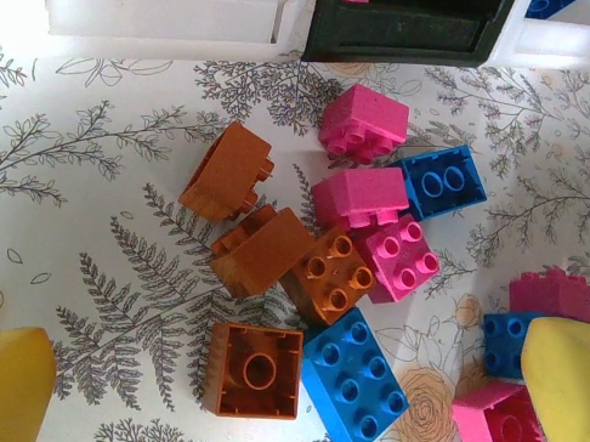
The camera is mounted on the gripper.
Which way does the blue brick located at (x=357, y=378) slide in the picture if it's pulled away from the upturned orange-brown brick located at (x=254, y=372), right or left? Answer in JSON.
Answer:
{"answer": "right"}
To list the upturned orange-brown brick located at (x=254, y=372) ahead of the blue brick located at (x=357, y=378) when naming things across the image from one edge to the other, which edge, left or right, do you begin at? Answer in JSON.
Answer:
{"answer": "left"}
